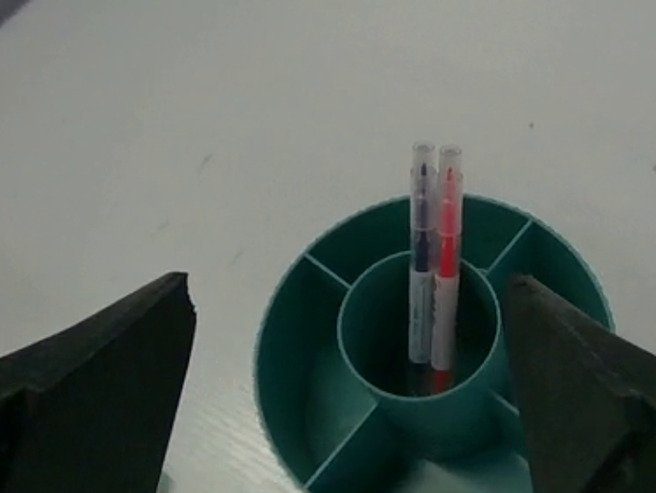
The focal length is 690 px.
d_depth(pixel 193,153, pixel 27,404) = 41 centimeters
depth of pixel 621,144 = 41 centimeters
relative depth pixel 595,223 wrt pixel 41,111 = -18 centimeters
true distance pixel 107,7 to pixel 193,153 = 21 centimeters
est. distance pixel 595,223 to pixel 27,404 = 36 centimeters
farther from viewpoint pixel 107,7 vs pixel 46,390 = Pixel 107,7
